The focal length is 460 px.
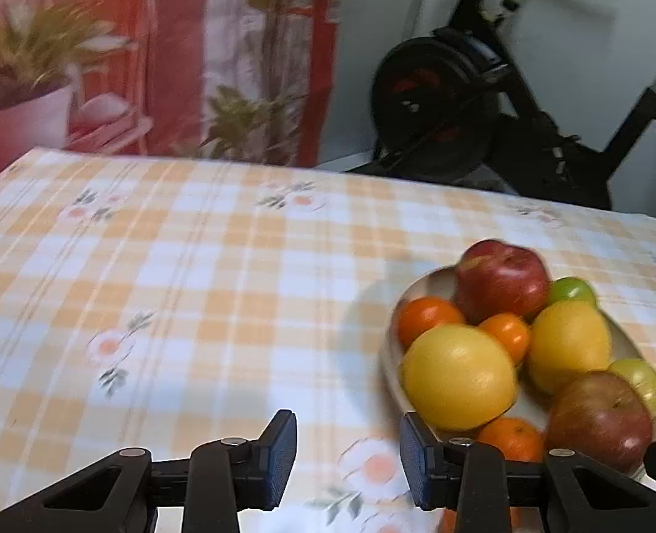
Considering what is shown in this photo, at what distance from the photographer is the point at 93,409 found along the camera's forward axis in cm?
22.3

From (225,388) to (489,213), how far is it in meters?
0.335

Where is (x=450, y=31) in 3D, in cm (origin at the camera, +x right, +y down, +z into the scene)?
(34.9, -70.0, 119.8)

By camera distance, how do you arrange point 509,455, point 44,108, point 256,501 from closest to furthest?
point 256,501 < point 509,455 < point 44,108

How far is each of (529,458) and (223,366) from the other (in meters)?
0.177

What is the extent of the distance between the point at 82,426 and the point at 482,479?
0.216 metres

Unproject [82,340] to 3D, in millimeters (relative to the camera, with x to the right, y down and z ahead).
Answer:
(-157, 43, 261)

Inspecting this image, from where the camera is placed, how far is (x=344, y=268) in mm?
351

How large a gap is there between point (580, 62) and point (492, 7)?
34.0cm

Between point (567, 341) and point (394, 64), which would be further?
point (394, 64)

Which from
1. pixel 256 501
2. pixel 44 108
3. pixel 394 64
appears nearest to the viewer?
pixel 256 501

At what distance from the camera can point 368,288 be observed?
13.21 inches

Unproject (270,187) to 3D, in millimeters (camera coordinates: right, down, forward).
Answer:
(-56, -78, 444)

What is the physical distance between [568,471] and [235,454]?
0.247 feet

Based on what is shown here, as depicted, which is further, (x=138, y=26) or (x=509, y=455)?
(x=138, y=26)

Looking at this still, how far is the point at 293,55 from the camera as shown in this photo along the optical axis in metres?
0.875

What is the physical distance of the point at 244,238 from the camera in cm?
36.7

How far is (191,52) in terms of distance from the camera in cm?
67.5

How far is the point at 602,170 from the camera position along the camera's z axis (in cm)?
102.6

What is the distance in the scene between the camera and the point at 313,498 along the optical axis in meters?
0.202

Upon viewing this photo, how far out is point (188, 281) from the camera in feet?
1.042

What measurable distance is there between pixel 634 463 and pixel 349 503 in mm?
147

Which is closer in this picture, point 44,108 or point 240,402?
point 240,402
